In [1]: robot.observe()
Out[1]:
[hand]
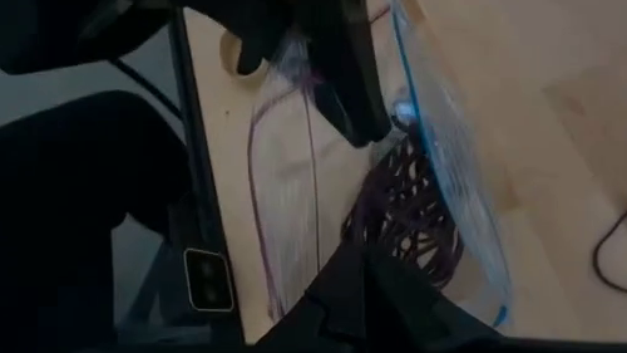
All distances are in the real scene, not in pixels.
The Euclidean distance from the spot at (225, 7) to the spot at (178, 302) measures 20 centimeters.
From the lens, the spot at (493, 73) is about 28 centimeters away.
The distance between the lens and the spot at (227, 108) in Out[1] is 36 centimeters.
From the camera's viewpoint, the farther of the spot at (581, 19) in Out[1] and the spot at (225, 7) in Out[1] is the spot at (581, 19) in Out[1].
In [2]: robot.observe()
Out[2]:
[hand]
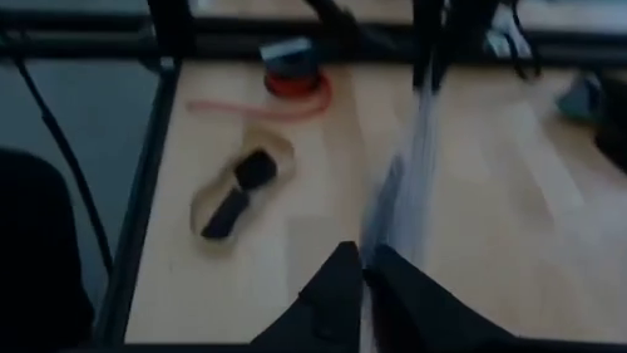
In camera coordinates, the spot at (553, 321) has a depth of 32 centimeters.
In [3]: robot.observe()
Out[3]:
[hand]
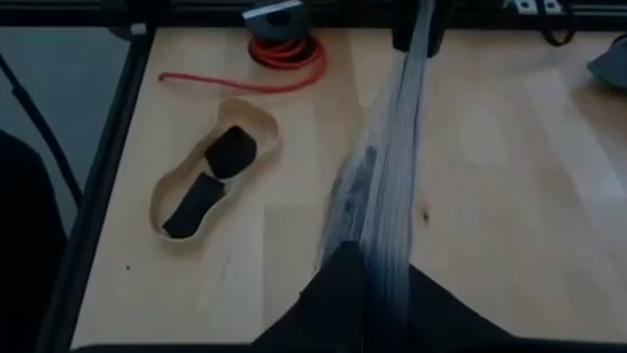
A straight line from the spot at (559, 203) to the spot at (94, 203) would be 37 centimeters long.
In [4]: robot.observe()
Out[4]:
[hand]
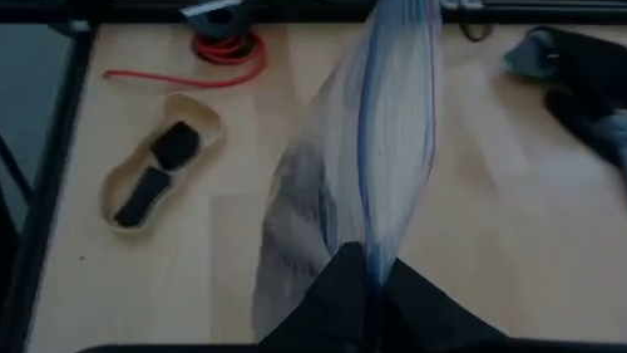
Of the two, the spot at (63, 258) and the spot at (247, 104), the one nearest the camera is the spot at (63, 258).
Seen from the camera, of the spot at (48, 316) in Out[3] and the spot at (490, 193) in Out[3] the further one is the spot at (490, 193) in Out[3].
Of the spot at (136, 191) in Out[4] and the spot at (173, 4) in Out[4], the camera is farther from the spot at (173, 4) in Out[4].
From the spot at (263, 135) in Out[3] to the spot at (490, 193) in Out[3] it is 19 centimeters.
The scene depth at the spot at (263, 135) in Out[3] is 35 centimeters.
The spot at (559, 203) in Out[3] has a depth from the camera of 33 centimeters.
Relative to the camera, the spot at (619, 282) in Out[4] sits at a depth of 33 centimeters.
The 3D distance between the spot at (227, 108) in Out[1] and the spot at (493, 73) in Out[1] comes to 21 centimeters.
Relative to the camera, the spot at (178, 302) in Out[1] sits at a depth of 25 centimeters.
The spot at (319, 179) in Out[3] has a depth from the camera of 33 centimeters.
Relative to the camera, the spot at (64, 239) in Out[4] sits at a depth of 31 centimeters.
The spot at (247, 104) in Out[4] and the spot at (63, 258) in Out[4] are 21 centimeters apart.
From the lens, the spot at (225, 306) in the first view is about 28 centimeters away.
